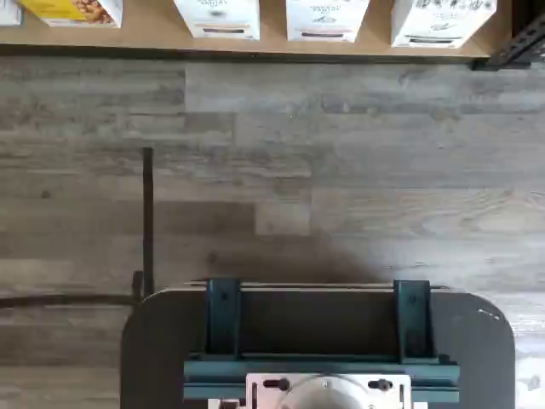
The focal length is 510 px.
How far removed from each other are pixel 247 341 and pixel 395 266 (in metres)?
0.428

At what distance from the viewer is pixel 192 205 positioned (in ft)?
3.289

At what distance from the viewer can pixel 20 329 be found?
1.019m

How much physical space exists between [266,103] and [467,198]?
426 millimetres

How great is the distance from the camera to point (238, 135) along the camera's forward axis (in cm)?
99.9

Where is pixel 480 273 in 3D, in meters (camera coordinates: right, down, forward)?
(0.386, 0.114, 0.992)

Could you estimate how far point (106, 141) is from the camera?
100.4 cm

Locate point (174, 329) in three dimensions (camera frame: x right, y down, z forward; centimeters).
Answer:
(-13.6, 14.8, 66.2)

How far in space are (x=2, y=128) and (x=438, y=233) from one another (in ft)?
2.851

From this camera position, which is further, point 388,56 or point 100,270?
point 100,270

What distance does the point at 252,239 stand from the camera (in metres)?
0.999

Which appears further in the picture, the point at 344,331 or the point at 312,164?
the point at 312,164

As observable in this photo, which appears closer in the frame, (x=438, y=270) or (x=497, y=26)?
(x=497, y=26)

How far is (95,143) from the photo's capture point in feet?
3.295

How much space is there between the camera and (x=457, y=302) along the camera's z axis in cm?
65.9

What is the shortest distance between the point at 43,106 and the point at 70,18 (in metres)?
0.196

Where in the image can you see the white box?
(216, 16)

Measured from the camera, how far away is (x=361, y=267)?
99.3 cm
